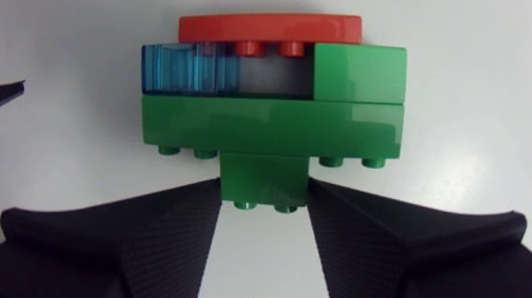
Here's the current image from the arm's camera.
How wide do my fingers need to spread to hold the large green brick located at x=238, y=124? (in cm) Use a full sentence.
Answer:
The width across the large green brick located at x=238, y=124 works out to 1.7 centimetres.
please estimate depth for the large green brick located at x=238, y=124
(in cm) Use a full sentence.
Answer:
Along the camera's viewing axis, the large green brick located at x=238, y=124 is 9.1 centimetres out.
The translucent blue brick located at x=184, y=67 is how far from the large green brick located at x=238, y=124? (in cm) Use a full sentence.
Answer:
The 3D distance between the large green brick located at x=238, y=124 and the translucent blue brick located at x=184, y=67 comes to 2.7 centimetres.
